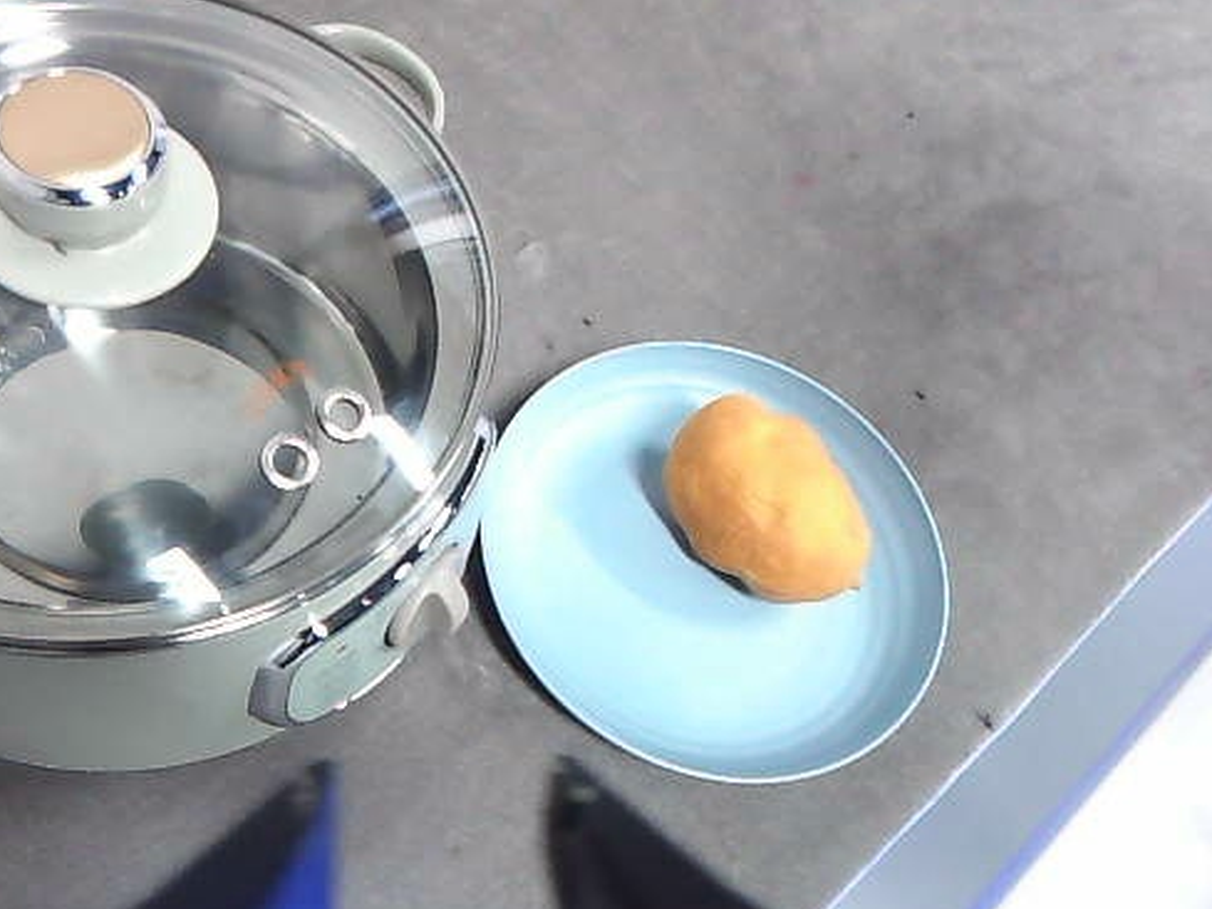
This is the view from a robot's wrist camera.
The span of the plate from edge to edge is 0.200 metres.
